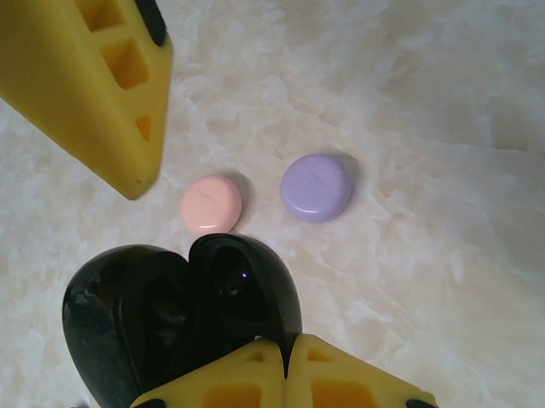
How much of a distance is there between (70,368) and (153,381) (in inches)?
10.93

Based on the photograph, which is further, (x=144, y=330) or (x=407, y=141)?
(x=407, y=141)

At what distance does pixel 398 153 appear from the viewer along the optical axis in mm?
265

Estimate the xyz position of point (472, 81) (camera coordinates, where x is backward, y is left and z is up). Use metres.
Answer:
(-0.263, -0.140, 0.086)

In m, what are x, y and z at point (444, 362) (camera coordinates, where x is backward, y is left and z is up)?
(-0.212, -0.098, -0.091)

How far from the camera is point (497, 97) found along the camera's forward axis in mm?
252

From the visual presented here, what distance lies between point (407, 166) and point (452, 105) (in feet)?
0.18

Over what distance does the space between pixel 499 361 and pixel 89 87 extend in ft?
0.76

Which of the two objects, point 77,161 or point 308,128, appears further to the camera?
point 77,161

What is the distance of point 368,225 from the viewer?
10.04 inches

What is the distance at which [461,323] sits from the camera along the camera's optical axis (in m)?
0.21

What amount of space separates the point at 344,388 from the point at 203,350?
0.119ft

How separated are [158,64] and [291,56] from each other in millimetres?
256

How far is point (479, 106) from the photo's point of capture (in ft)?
0.84

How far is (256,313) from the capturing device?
85 millimetres

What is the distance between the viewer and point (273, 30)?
1.139ft

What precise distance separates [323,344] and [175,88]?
0.33m

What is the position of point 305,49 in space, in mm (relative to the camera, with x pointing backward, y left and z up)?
(-327, -28, 132)

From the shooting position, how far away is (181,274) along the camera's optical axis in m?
0.09

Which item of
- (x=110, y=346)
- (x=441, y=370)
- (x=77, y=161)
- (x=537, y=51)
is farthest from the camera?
(x=77, y=161)

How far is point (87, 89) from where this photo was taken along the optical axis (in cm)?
8.3

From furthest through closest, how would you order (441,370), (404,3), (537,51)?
(404,3), (537,51), (441,370)

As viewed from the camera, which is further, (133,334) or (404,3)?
(404,3)
